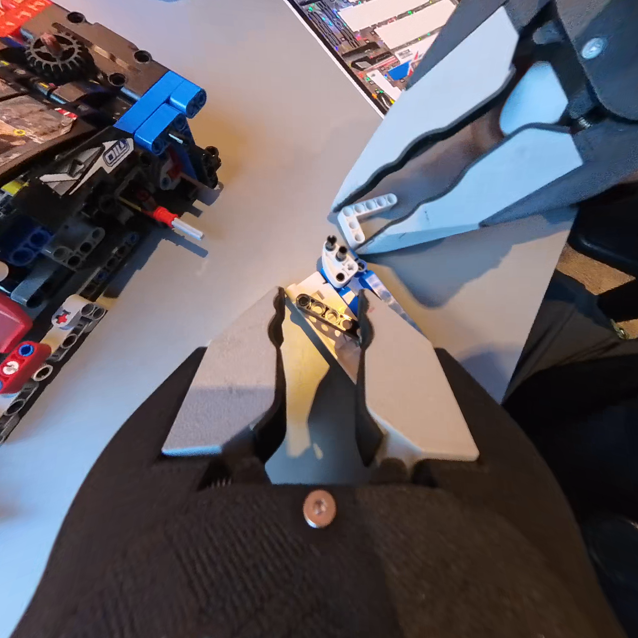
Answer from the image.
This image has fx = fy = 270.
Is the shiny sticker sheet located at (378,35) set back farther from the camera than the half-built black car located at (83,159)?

yep

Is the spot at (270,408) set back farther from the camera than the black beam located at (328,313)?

nope

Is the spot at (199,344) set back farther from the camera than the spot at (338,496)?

yep

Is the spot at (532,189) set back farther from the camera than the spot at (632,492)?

nope

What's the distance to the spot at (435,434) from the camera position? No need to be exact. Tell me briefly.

Roughly 3 inches.

